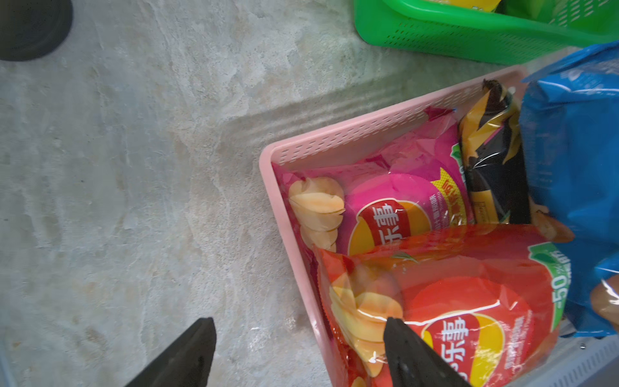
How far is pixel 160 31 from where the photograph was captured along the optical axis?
10.18 inches

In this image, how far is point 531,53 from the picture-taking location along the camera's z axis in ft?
1.044

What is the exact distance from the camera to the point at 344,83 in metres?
0.301

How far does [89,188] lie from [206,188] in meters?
0.121

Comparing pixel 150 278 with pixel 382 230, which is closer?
pixel 382 230

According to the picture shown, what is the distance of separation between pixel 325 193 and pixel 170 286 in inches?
8.05

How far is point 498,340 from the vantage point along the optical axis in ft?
0.455

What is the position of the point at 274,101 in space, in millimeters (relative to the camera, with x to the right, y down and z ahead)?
(-36, -122, 281)

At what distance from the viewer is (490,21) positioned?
0.230m

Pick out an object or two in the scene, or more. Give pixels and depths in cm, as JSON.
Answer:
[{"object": "black bag", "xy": [492, 167], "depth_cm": 20.9}, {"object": "magenta bag", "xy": [395, 187], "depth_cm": 19.8}, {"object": "orange-red bag", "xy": [468, 291], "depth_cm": 13.9}]

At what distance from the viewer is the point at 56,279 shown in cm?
22.8

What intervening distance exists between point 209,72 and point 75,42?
0.142m

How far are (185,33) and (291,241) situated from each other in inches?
10.66

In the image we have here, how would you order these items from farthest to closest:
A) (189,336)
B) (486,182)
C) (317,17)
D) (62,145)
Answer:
(317,17) > (62,145) > (486,182) > (189,336)

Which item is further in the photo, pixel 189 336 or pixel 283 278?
pixel 283 278

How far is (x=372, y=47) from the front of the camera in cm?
31.1

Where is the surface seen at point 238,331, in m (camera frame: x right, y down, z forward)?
(-0.076, 0.146, 0.260)

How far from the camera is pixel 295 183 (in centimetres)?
20.7
